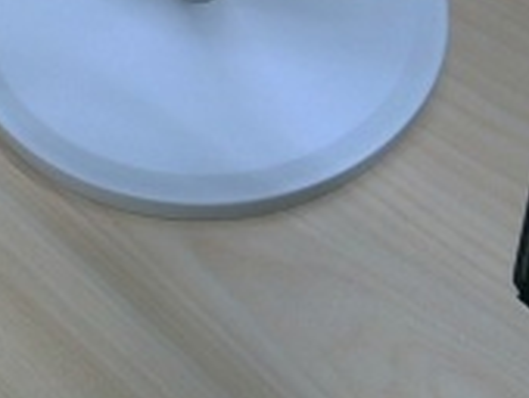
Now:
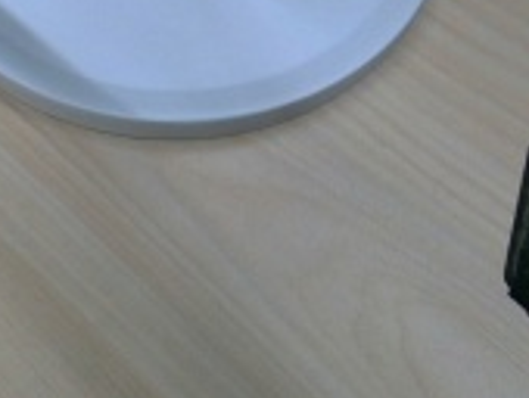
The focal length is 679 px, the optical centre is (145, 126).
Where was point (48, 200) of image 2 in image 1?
[94, 280]
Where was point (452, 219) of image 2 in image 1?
[475, 289]
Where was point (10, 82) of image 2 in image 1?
[57, 170]
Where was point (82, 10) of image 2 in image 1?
[120, 102]
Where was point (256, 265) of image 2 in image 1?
[291, 338]
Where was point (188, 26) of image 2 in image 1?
[217, 114]
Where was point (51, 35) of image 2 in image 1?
[92, 126]
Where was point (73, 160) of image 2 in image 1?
[115, 241]
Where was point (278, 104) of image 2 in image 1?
[304, 184]
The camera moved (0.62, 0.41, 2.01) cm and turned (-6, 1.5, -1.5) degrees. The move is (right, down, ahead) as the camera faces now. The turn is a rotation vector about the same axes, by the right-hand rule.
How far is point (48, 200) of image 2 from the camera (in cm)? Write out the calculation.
Match in image 1: (94, 280)
Lens distortion: small
With the camera's turn undone = (94, 280) rotated by (6, -1.5, 1.5) degrees = (74, 205)
Shift in x = 74 - 48 = 26 px
Pixels from centre = 74 - 145 = -71 px
Depth = (focal length × move right - pixels from centre × move ahead) / shift = (679 × 0.62 - (-71) × 2.01) / 26 = (420.98 - (-142.71)) / 26 = 563.69 / 26 = 21.7 cm
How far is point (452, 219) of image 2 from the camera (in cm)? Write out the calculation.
Match in image 1: (475, 289)
Lens distortion: small
With the camera's turn undone = (475, 289) rotated by (6, -1.5, 1.5) degrees = (444, 222)
Shift in x = 444 - 452 = -8 px, too small to triangulate
Depth by eye ≈ 21.7 cm
